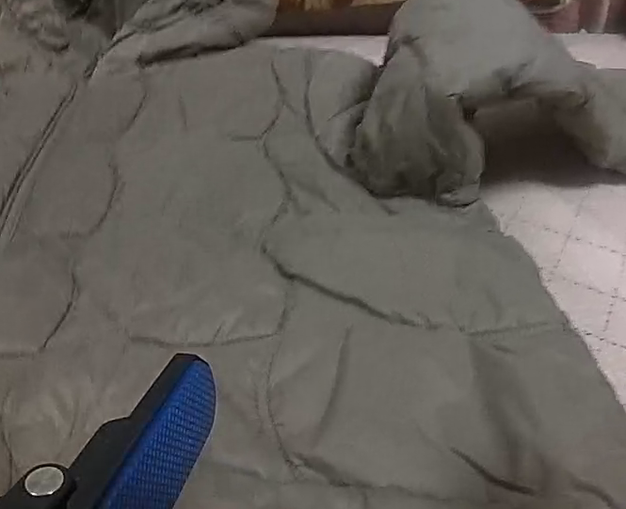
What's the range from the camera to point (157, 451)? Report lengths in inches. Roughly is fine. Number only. 4
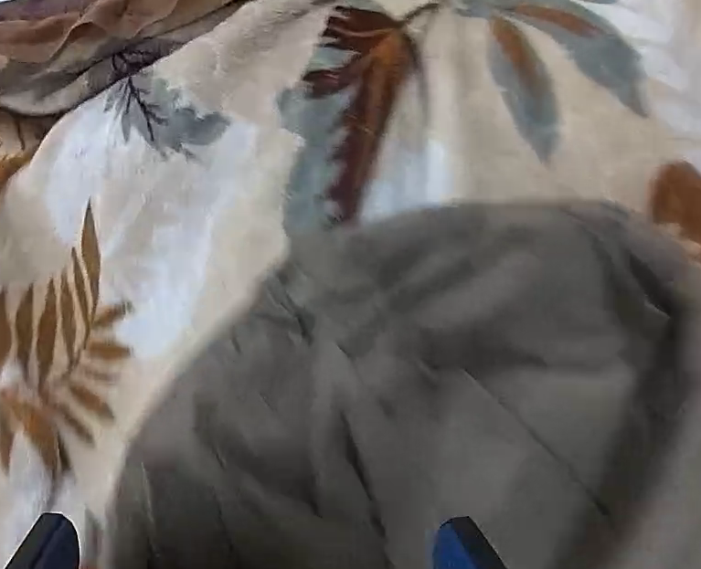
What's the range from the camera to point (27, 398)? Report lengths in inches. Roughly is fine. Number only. 9
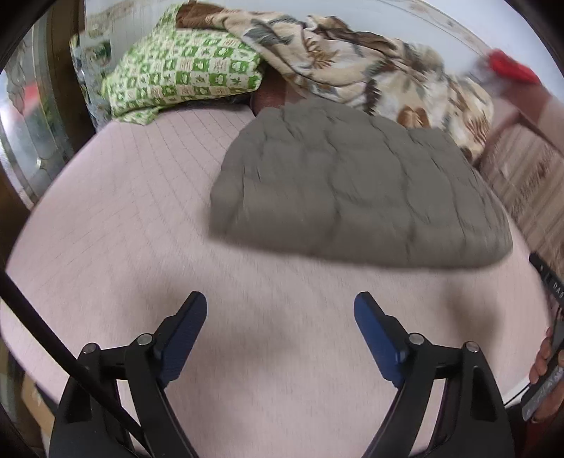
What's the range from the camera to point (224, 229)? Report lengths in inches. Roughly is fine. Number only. 9
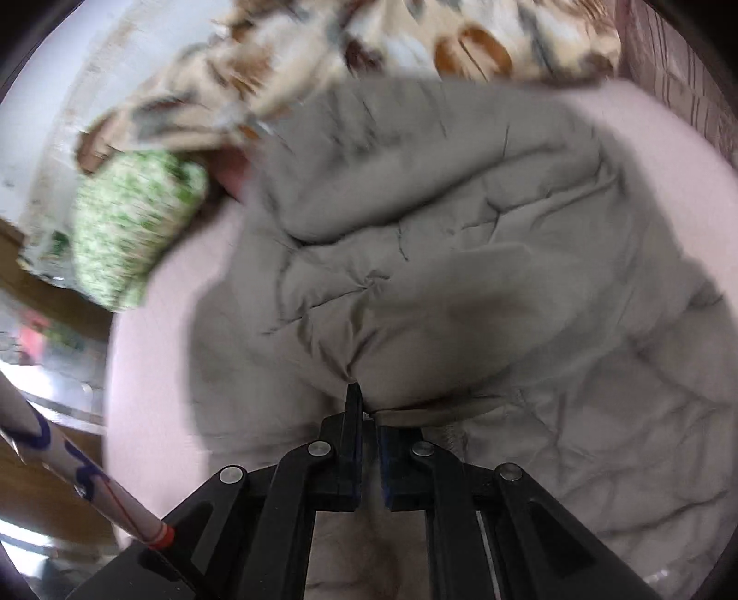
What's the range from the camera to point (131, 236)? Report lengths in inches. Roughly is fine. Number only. 14
